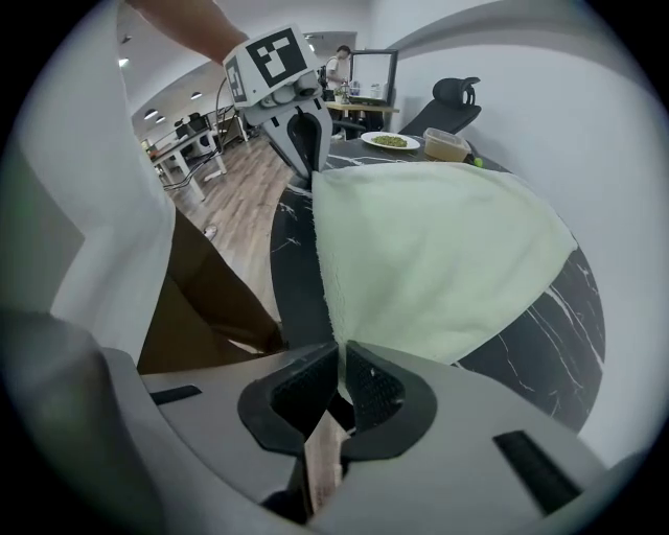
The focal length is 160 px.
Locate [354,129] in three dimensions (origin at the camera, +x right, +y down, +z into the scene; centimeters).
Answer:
(9.3, -87.9, 82.9)

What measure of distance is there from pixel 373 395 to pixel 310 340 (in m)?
0.058

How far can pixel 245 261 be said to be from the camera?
3.289ft

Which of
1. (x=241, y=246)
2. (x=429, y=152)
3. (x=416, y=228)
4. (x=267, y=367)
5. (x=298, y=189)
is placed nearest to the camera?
(x=267, y=367)

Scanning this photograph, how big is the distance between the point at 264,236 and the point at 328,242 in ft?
3.768

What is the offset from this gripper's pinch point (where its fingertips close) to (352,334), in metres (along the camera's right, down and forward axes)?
(0.017, 0.001, 0.010)

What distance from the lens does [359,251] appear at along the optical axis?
0.145 m

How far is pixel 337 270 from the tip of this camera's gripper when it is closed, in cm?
5.8

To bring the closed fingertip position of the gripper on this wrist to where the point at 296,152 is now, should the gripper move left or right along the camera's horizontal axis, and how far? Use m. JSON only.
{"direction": "left", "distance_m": 0.053}

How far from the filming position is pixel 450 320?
0.386ft

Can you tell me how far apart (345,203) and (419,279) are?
11.6cm

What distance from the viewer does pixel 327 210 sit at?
170 millimetres

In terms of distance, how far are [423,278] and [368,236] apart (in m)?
0.065

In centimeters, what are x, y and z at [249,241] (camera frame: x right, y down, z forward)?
(-69.9, -17.9, 110.4)

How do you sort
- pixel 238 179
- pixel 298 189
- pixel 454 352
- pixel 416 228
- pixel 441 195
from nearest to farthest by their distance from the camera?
pixel 454 352
pixel 416 228
pixel 441 195
pixel 298 189
pixel 238 179

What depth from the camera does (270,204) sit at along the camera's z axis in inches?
53.25

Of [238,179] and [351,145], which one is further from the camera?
[238,179]

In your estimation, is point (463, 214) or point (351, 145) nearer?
point (463, 214)

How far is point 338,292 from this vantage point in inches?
5.15

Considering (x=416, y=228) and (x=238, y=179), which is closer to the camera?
(x=416, y=228)

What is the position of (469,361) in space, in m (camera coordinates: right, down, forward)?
(0.107, 0.079, 0.096)

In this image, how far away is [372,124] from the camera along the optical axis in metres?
1.773

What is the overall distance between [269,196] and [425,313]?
167.9 centimetres

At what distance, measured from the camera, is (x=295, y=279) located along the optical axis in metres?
0.139

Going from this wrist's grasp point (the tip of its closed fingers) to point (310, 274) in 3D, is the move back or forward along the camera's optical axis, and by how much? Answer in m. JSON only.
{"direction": "forward", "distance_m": 0.035}

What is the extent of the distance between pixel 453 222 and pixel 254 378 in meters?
0.225

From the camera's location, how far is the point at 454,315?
0.119m
